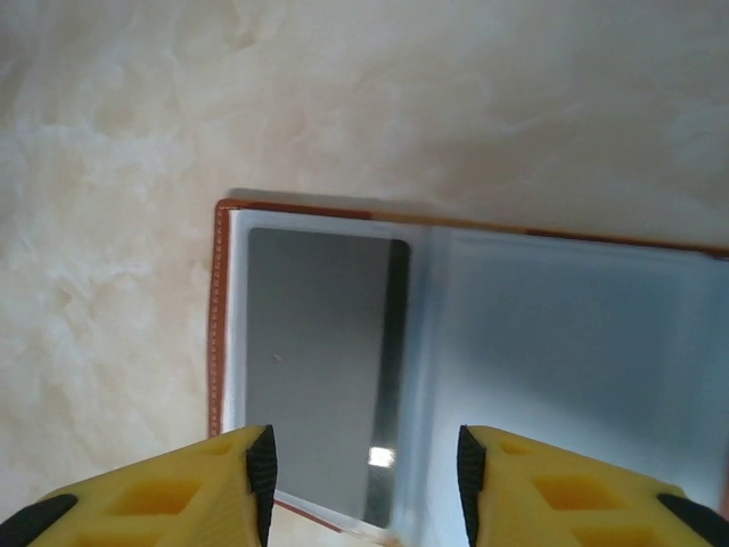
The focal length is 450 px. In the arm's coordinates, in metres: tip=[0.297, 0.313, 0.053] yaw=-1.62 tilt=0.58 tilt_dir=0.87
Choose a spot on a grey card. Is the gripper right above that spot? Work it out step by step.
Grey card: at (319, 352)
Where the gripper would land: (420, 397)
Offset right in the image ~ -0.031 m
Offset up in the image ~ 0.008 m
Image right, in the arm's axes = (cos(yaw), sin(yaw)) = (cos(-1.62), sin(-1.62)) = (-0.049, -0.999)
Image up, in the arm's axes = (-sin(yaw), cos(yaw)) = (0.999, -0.049)
Move = offset right * image right + offset up * image up = -0.031 * (-0.049, -0.999) + 0.008 * (0.999, -0.049) = (0.010, 0.031) m
Goal = tip + move = (0.297, 0.313) + (0.010, 0.031) = (0.307, 0.344) m
Distance to move = sqrt(0.010**2 + 0.031**2) = 0.033 m
Lined up (within 0.02 m)? 0.033 >= 0.02, so no
